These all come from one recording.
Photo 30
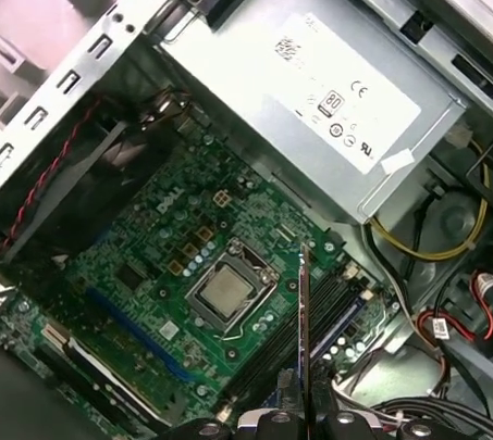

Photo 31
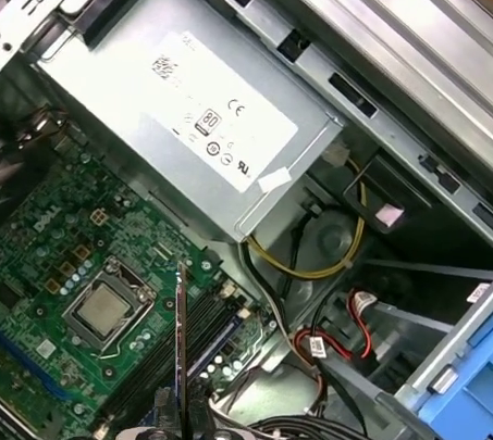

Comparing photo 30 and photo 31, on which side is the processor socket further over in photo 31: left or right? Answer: left
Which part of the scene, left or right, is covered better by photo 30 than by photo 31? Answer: left
